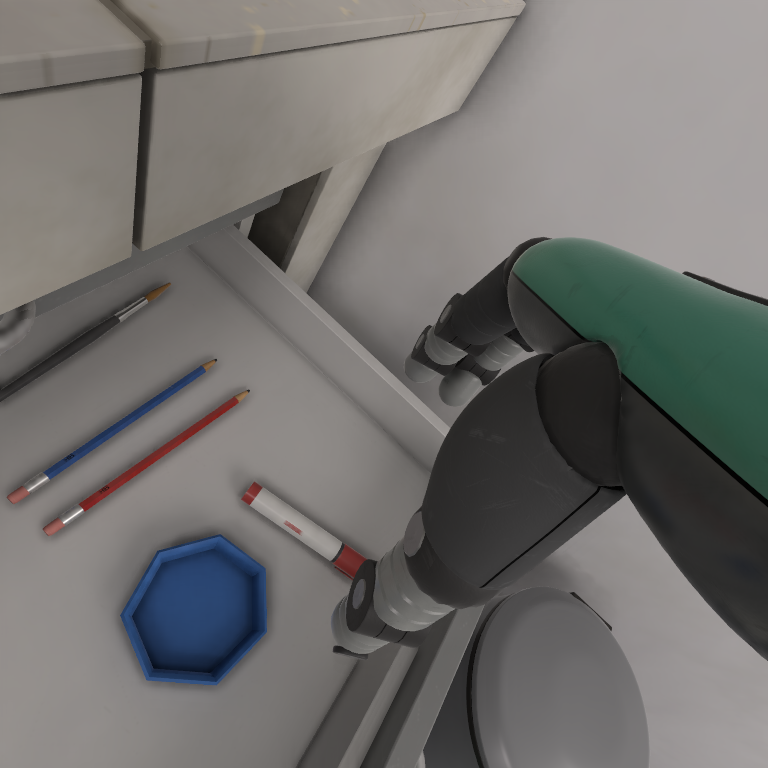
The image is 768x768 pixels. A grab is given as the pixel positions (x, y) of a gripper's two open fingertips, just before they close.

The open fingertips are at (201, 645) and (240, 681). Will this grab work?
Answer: Yes

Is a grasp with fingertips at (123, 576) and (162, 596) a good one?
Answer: Yes

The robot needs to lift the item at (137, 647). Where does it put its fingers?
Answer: [[188, 698], [265, 565]]

